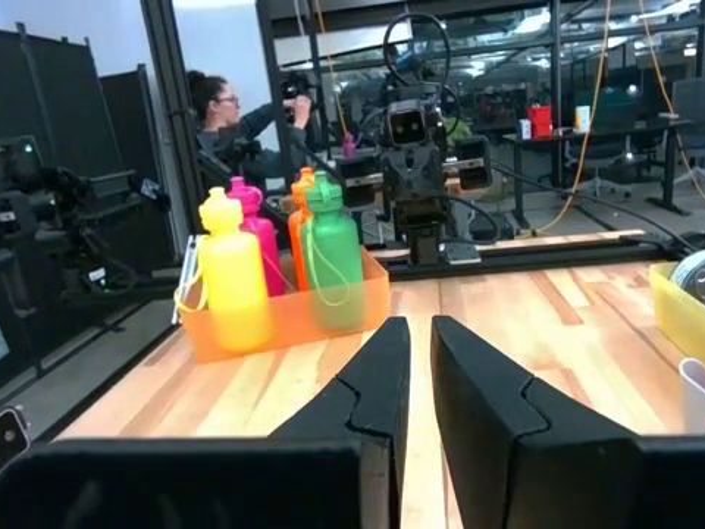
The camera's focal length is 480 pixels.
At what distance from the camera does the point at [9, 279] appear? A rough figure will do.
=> 71 centimeters.
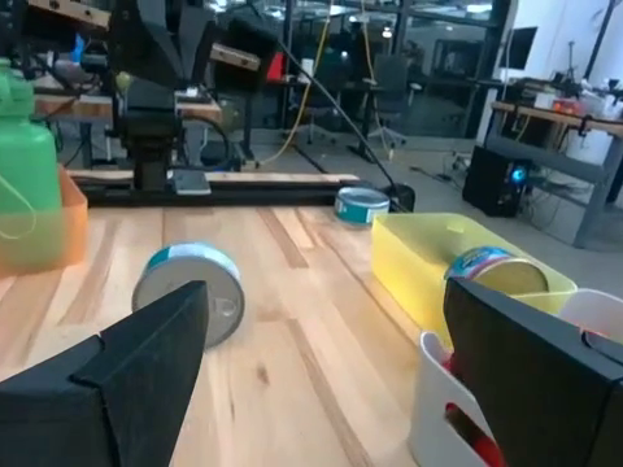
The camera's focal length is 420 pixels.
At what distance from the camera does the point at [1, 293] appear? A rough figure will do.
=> 38 centimeters.
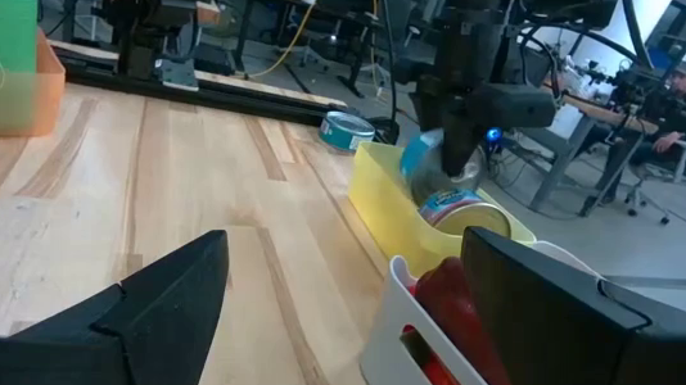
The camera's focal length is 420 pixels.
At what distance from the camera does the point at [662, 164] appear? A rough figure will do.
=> 364 centimeters.
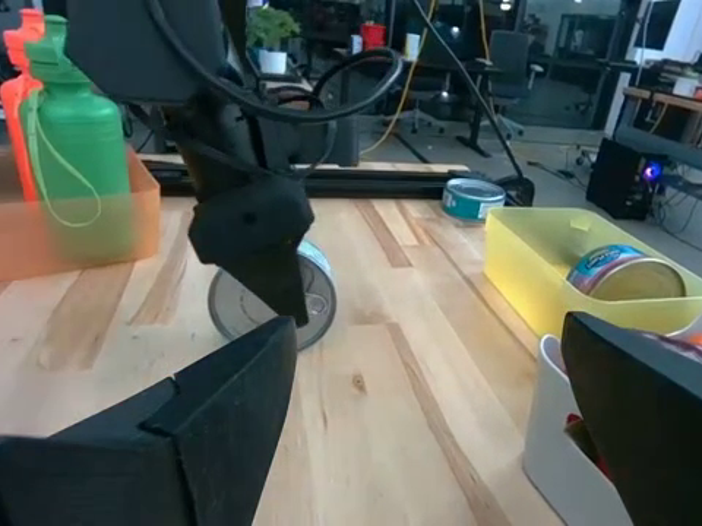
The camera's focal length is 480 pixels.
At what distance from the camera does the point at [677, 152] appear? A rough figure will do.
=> 296 centimeters.
